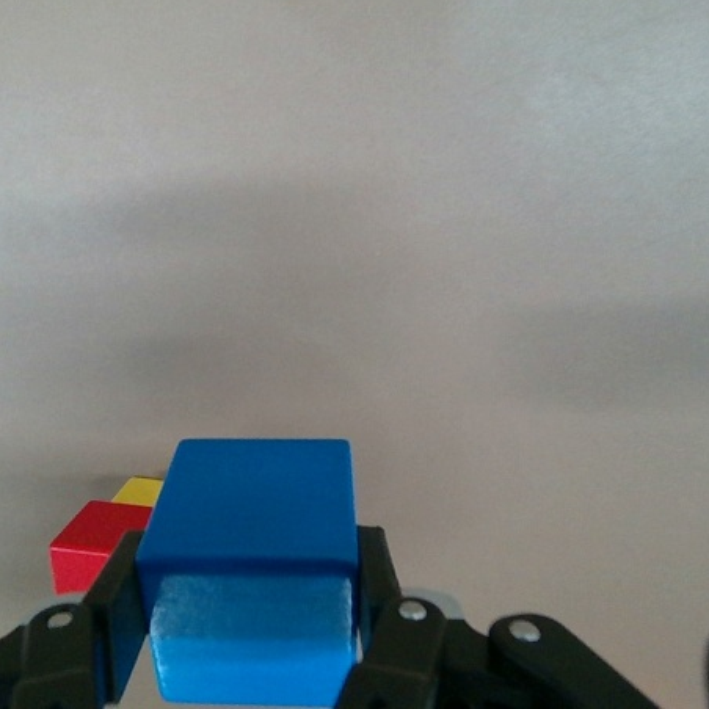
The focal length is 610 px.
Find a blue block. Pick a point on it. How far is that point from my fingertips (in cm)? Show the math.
Where the fingertips would meet: at (252, 556), depth: about 16.4 cm
Blue block: at (248, 551), depth: about 13.4 cm
Ahead = object depth - fingertip depth = 13.4 - 16.4 = -3.0 cm
Right of the fingertips: about 0.1 cm
Down from the fingertips: about -1.2 cm
Distance = sqrt(ahead^2 + right^2 + down^2) = sqrt((-3.0)^2 + 0.1^2 + (-1.2)^2) = 3.2 cm
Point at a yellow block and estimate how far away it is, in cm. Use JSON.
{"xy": [140, 490], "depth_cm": 41.2}
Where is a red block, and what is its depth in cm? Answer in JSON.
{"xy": [88, 540], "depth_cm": 33.9}
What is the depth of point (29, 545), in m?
0.466
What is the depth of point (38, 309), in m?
0.408
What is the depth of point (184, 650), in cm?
14.1
